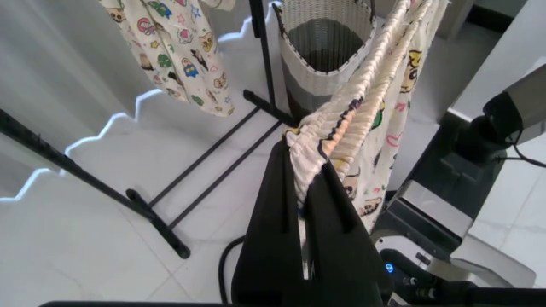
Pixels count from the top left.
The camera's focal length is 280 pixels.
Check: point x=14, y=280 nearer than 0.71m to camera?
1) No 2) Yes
1) No
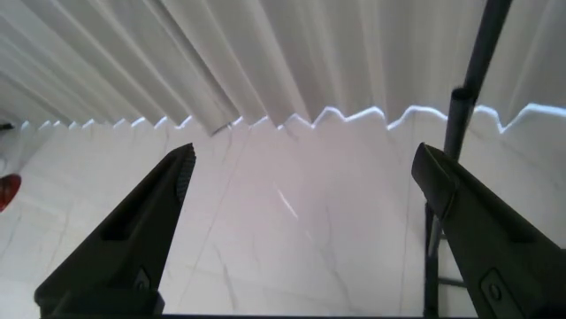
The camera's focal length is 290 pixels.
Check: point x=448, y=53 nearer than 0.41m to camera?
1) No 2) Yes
1) No
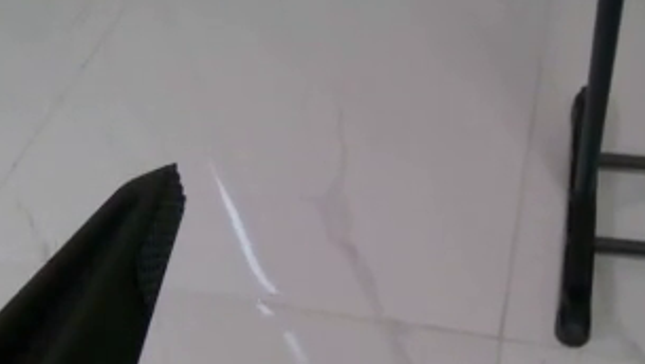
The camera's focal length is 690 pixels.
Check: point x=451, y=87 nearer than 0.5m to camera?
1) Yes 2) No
2) No
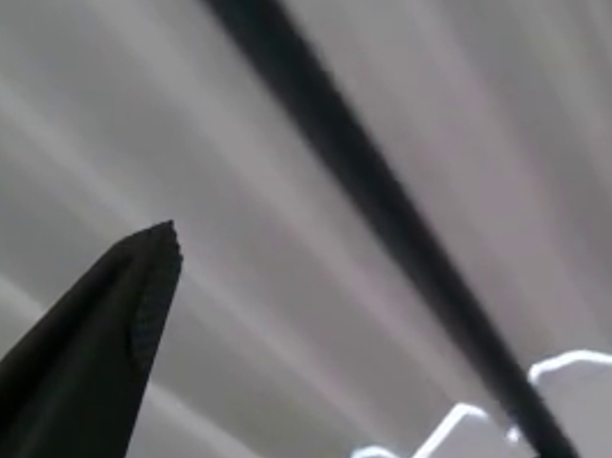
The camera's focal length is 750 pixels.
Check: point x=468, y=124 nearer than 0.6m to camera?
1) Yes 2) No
2) No
